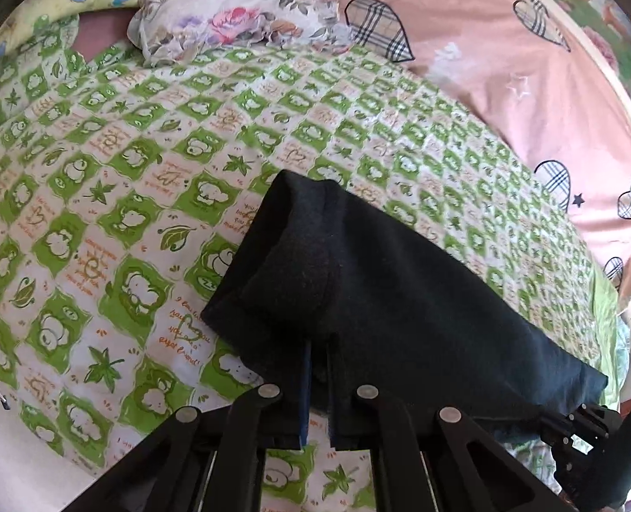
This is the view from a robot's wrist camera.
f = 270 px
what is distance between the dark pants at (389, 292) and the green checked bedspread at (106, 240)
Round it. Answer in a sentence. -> I'd say 0.19 m.
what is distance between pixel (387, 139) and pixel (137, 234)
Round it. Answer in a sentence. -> I'd say 0.31 m.
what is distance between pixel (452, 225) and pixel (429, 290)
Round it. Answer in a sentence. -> I'd say 0.17 m.
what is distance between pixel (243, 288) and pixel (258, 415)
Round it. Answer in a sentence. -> I'd say 0.07 m.
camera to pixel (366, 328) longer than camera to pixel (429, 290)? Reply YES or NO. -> NO
